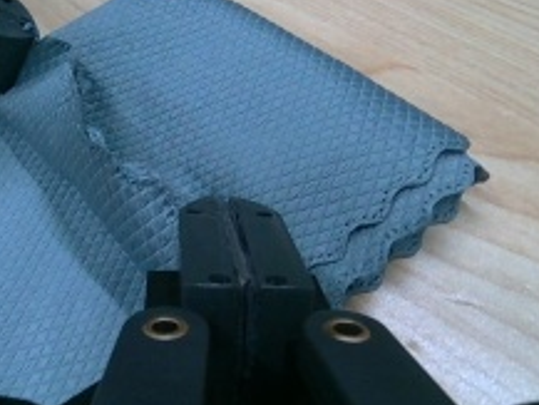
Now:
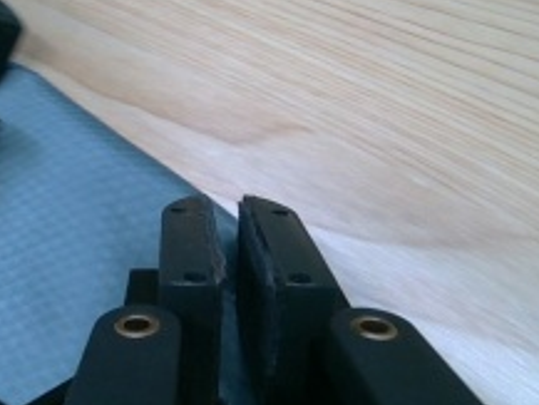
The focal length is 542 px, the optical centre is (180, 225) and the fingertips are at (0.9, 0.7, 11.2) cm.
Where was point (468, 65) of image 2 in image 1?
out of view
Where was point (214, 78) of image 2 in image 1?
[337, 25]
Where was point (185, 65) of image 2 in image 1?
[312, 14]
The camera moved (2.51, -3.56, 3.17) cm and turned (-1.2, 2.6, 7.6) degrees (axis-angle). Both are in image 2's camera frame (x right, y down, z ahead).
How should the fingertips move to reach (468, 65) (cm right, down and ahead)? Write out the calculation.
Match in image 1: out of view, so can't triangulate
Depth ≈ 13.3 cm
Right of the camera = (x - centre x) · depth / focal length = (468 - 180) · 13.3 / 542 = 7.1 cm
Down from the camera = (y - centre y) · depth / focal length = (65 - 225) · 13.3 / 542 = -3.9 cm
From the fingertips = (right, down, depth) - fingertips = (7.1, -3.9, 13.3) - (0.9, 0.7, 11.2) = (6.2, -4.6, 2.1) cm
Between the fingers? no
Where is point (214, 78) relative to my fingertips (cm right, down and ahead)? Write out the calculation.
Match in image 1: (337, 25)
Lens distortion: small
Without the rotation = (337, 25) rotated by (1.2, -2.6, -7.6) degrees = (284, -3)
Shift in y = -3 - 78 = -81 px
Pixels from centre = -3 - 225 = -228 px
Depth = (focal length · move down - pixels from centre · move ahead) / shift = (542 · (-3.56) - (-228) · 3.17) / (-81) = (-1929.52 - (-722.76)) / (-81) = -1206.76 / (-81) = 14.9 cm
Right of the camera = (x - centre x) · depth / focal length = (214 - 180) · 14.9 / 542 = 0.9 cm
Down from the camera = (y - centre y) · depth / focal length = (78 - 225) · 14.9 / 542 = -4.0 cm
From the fingertips = (right, down, depth) - fingertips = (0.9, -4.0, 14.9) - (0.9, 0.7, 11.2) = (0.0, -4.7, 3.7) cm
Between the fingers? no
